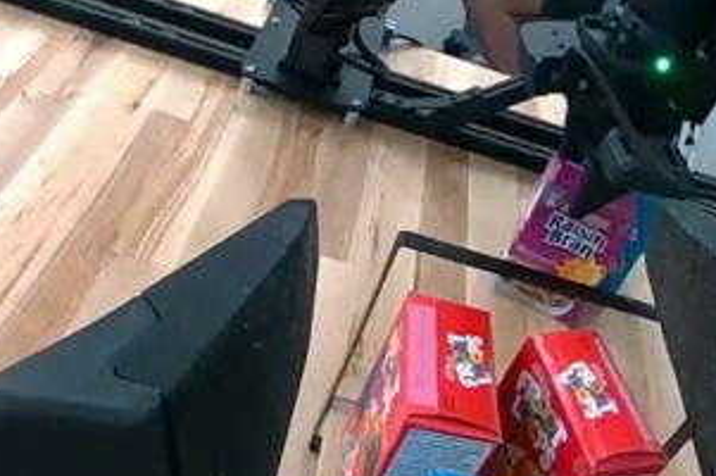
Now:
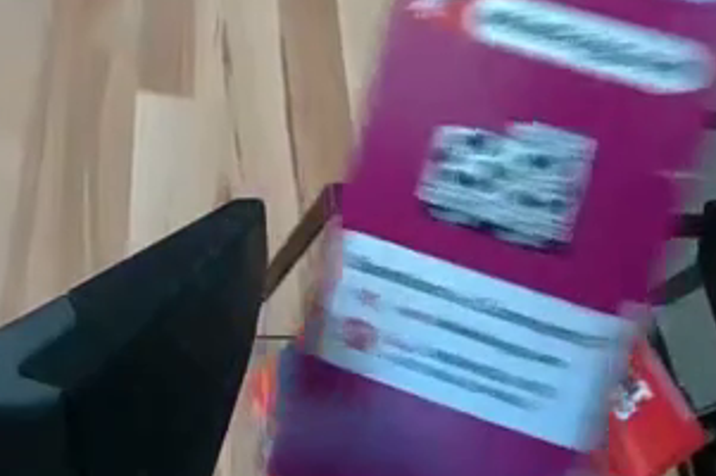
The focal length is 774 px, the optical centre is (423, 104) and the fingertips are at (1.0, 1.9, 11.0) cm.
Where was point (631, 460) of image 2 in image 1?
[595, 444]
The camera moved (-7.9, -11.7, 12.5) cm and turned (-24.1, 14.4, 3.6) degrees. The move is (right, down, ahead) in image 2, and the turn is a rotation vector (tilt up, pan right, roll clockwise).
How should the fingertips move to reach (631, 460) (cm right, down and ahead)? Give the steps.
In image 1: (595, 444)
Lens distortion: small
With the camera's turn undone = (595, 444) rotated by (24.1, -14.4, -3.6) degrees = (398, 90)
Disparity in y = 90 − 460 = -370 px
Pixels from centre = 90 − 104 = -14 px
Depth = (focal length × move down − pixels from centre × move ahead) ÷ disparity = (774 × (-11.7) − (-14) × 12.5) ÷ (-370) = (-9055.8 − (-175)) ÷ (-370) = -8880.8 ÷ (-370) = 24.0 cm
Right of the camera = (x − centre x) × depth ÷ focal length = (631 − 423) × 24.0 ÷ 774 = 6.4 cm
Down from the camera = (y − centre y) × depth ÷ focal length = (460 − 104) × 24.0 ÷ 774 = 11.0 cm
Offset = (right, down, depth) − fingertips = (6.4, 11.0, 24.0) − (1.0, 1.9, 11.0) = (5.4, 9.1, 13.0) cm
Between the fingers? no
